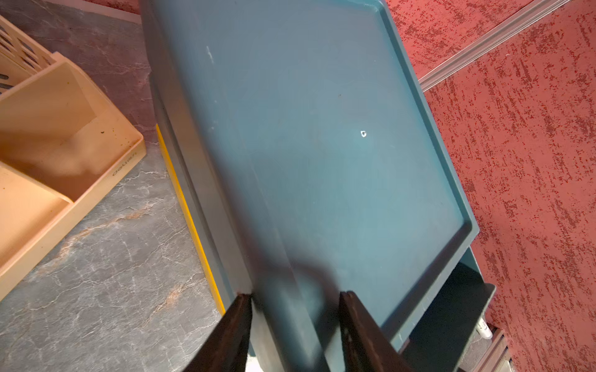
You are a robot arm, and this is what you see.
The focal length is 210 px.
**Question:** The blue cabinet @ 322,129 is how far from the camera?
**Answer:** around 0.119 m

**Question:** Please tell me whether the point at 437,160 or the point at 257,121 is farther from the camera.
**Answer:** the point at 437,160

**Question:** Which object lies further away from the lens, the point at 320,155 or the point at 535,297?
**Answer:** the point at 535,297

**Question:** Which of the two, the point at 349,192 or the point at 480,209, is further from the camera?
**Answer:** the point at 480,209

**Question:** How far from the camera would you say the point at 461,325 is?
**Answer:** around 0.150 m

